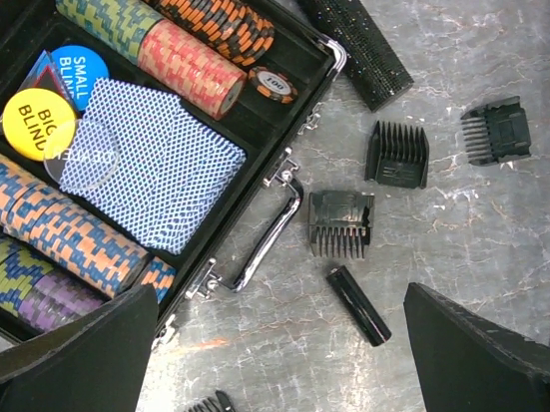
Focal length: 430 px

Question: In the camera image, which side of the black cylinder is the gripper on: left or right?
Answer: left

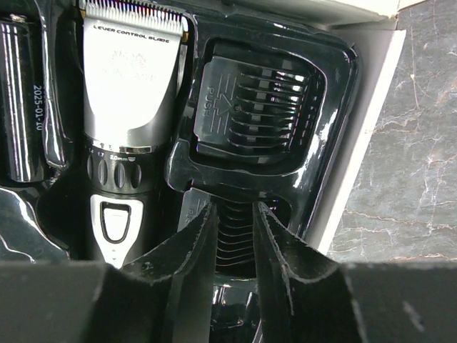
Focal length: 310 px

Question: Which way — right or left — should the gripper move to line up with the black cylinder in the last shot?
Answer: left

